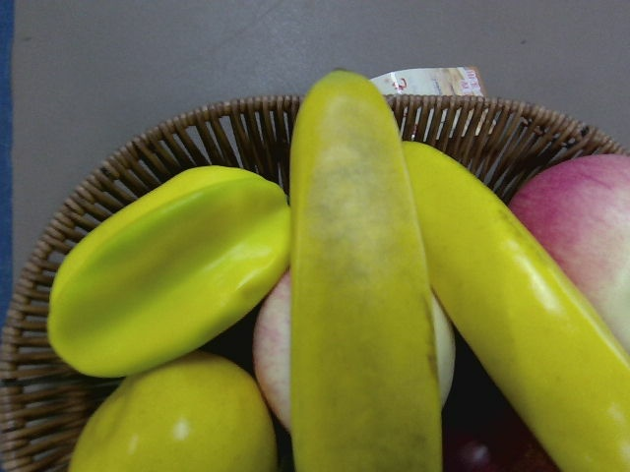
Question: which one closer to camera, point column 397, row 413 or point column 167, row 33?
a. point column 397, row 413
b. point column 167, row 33
Answer: a.

Question: Tell me how far into the scene point column 461, row 55 sits, measured from the camera.
a. 6.3 inches
b. 10.4 inches
c. 17.2 inches
d. 3.8 inches
Answer: b.

Question: I want to know how far point column 231, row 442 is from the camera.
a. 3.0 inches
b. 1.6 inches
c. 5.8 inches
d. 0.8 inches
Answer: c.

Question: Guess how far point column 373, row 177 is from the lens.
a. 5.2 inches
b. 3.1 inches
c. 1.8 inches
Answer: a.

Question: I need to know which of point column 458, row 274 and point column 31, row 285 is farther from the camera.
a. point column 31, row 285
b. point column 458, row 274
Answer: a.

Question: How far apart, point to point, are point column 373, row 177 and point column 31, row 285?
a. 5.6 inches
b. 3.1 inches
Answer: a.

Question: Using depth, how far is point column 231, row 442 from point column 397, row 413?
a. 2.4 inches
b. 1.5 inches
Answer: a.

